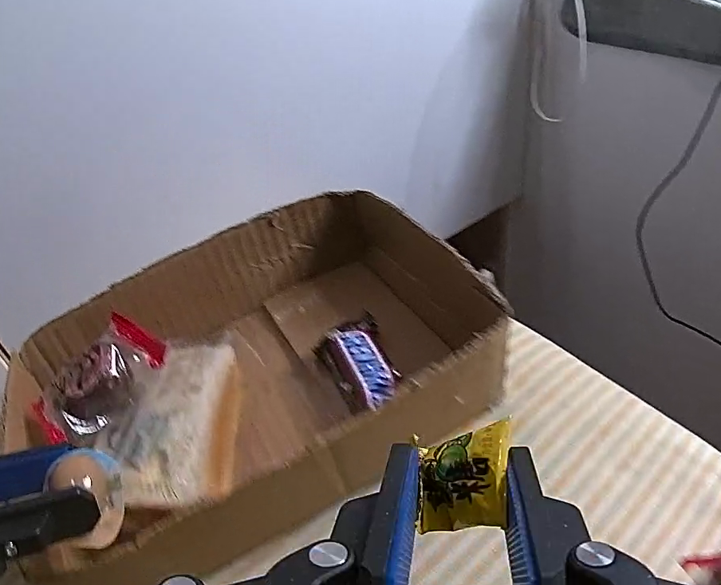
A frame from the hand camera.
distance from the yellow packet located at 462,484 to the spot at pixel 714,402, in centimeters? About 56.7 cm
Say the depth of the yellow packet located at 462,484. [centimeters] About 10.5 cm
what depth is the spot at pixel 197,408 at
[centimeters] About 21.7 cm
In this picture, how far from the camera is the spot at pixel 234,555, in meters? About 0.198 m
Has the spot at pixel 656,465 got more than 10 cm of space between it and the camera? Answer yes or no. Yes
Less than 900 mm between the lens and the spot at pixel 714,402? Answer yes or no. Yes
